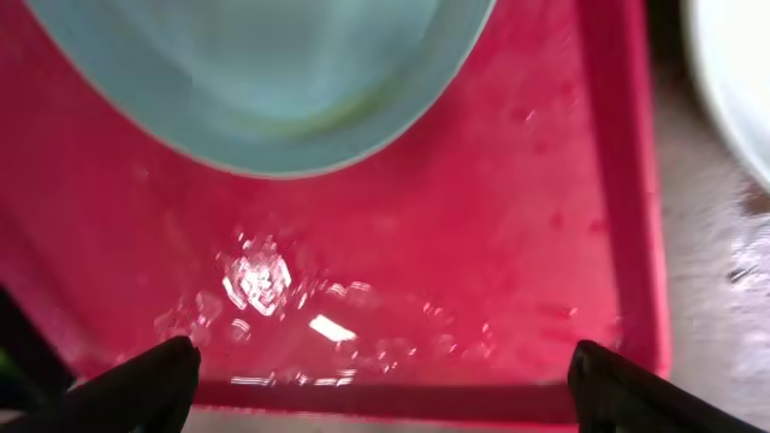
The left/right gap between the gripper fingers and the red tray at (404,278) measures 1.1 centimetres right.
The forward distance from the fingertips along the tool axis to the red tray at (404,278) is 8.5 centimetres.
